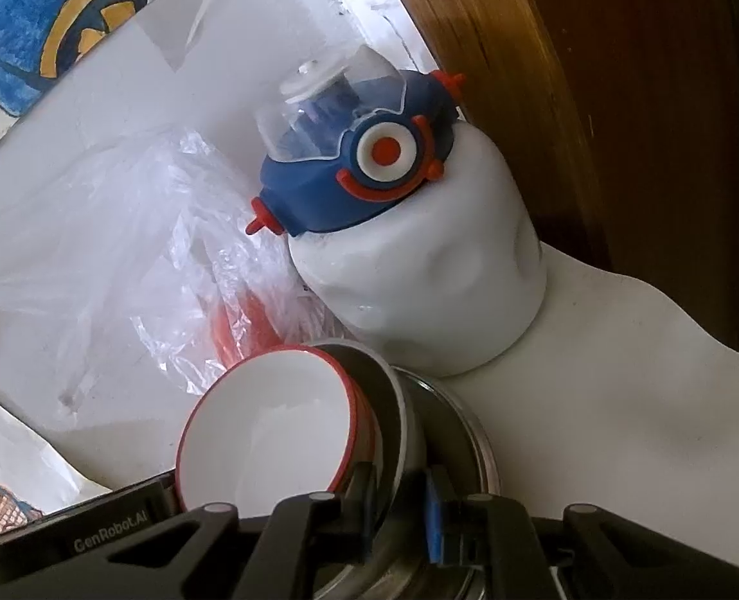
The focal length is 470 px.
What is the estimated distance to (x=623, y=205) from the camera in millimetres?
234

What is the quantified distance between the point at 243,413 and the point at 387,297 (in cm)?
7.6

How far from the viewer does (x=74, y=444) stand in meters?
0.284

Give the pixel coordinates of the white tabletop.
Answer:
[681,430]

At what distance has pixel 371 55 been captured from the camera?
0.168 m

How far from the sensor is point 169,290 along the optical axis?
269mm

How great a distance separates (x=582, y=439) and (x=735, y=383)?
7.2 cm

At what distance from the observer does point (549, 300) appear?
23.5cm

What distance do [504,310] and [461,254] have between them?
41 millimetres

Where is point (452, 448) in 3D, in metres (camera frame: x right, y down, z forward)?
(0.029, 0.052, 0.160)

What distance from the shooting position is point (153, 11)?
0.708 ft

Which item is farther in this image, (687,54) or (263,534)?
(687,54)

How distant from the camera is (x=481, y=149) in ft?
0.628

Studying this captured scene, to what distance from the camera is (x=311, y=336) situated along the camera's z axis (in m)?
0.258

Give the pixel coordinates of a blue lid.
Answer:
[314, 196]

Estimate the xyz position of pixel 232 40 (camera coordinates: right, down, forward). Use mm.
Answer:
(-81, -155, 244)

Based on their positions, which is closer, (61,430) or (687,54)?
(687,54)

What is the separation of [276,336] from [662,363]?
0.194m

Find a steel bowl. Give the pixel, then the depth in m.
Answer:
(392, 405), 0.152 m

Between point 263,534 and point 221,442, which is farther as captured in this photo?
point 221,442
